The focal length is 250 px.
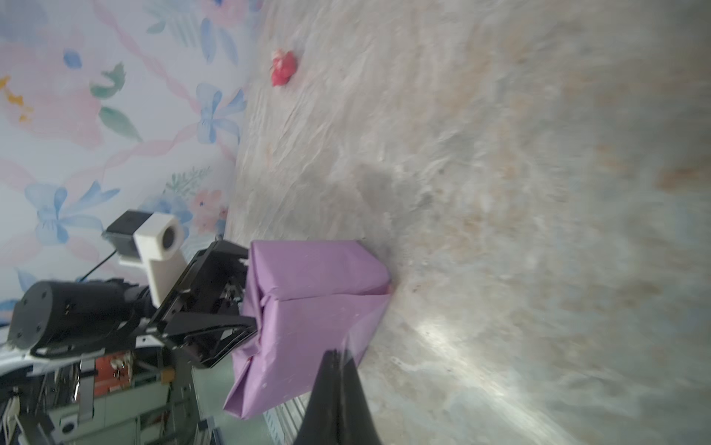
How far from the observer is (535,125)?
18.4 centimetres

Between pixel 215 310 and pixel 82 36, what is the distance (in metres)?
0.617

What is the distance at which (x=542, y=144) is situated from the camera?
0.592ft

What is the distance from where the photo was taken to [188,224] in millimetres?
751

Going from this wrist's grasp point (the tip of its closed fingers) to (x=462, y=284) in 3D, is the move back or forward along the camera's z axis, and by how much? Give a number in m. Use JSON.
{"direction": "forward", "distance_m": 0.125}

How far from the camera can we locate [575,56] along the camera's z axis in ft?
0.555

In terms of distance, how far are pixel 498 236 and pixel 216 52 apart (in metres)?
0.748

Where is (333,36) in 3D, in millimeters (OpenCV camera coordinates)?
(-6, -262, 376)

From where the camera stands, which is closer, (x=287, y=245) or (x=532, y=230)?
(x=532, y=230)

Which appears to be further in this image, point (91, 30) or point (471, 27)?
point (91, 30)

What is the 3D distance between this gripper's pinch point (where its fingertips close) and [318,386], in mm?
22

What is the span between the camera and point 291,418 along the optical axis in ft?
1.367

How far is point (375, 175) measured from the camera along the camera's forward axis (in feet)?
0.991

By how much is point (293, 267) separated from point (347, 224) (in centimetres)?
12.1

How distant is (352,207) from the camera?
33.1cm

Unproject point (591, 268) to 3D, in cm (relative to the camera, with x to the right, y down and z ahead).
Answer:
(16.3, 2.7, 15.9)

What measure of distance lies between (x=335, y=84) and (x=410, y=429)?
1.345 ft

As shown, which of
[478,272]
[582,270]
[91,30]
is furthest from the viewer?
[91,30]

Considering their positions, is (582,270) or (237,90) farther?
(237,90)

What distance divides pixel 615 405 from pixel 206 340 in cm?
31.0

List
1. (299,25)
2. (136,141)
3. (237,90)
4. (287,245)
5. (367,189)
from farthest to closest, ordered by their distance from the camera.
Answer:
(237,90) > (136,141) > (299,25) > (367,189) > (287,245)

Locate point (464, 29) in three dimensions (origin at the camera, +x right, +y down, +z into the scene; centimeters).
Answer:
(11.6, -16.4, 22.7)

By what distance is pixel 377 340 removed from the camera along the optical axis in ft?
0.943

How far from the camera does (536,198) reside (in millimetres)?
182

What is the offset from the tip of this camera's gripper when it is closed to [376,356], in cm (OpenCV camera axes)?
(4.7, 9.5, 19.3)

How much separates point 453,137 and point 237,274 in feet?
0.915

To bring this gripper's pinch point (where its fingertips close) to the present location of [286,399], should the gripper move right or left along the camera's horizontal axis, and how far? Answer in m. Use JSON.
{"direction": "left", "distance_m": 0.049}
